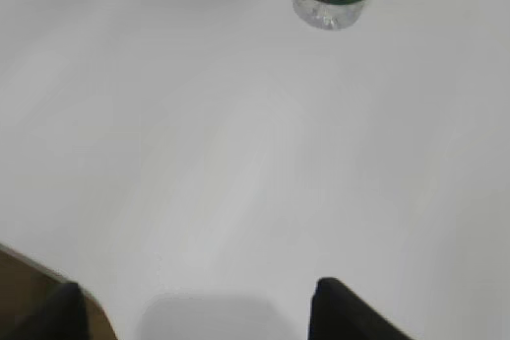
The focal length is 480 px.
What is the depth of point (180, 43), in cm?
37.6
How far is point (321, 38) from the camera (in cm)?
38.1
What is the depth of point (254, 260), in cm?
29.5
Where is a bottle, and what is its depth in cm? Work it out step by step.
Location: (323, 14)
Opposite edges: (297, 14), (359, 14)
Apparent size = 359 - 297 = 62 px
True size ~ 4.8 cm
Distance from the camera = focal length * true size / apparent size = 480 * 4.8 / 62 = 37.2 cm
